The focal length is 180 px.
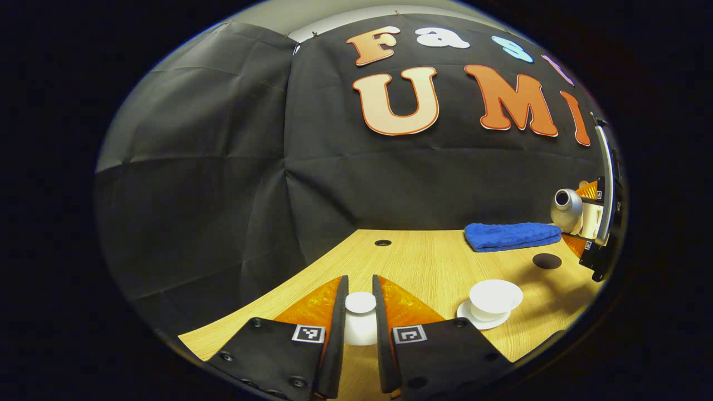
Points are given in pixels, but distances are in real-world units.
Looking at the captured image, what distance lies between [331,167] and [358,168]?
10.8 centimetres

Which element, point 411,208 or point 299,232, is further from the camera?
point 299,232

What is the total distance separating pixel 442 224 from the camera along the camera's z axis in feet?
2.025

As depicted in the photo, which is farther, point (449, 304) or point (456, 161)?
point (456, 161)

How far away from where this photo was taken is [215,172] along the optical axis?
0.385 metres

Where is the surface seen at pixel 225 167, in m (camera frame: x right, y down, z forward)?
(-0.398, -0.122, 0.417)

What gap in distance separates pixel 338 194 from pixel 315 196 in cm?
10.3

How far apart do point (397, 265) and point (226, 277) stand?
1.655 ft

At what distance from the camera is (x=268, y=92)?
1.738ft

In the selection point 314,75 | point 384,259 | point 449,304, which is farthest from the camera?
point 314,75

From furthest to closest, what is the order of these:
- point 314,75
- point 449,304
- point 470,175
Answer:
point 314,75 > point 470,175 > point 449,304

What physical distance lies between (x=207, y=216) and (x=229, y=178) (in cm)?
15.1

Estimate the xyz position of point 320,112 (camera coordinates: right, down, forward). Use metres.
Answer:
(-0.158, -0.428, 0.640)

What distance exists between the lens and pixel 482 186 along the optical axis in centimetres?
51.2

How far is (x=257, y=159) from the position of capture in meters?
0.540

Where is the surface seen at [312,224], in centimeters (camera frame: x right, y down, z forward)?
(-19.8, 10.4, 75.6)

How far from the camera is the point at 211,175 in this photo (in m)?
0.372

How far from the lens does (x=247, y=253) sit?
0.482 meters

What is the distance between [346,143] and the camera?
64.4 centimetres

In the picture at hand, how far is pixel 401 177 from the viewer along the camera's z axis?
61.4 centimetres

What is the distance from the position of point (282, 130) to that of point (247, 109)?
0.691ft

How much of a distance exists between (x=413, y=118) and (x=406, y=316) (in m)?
0.634

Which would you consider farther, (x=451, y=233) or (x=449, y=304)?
(x=451, y=233)
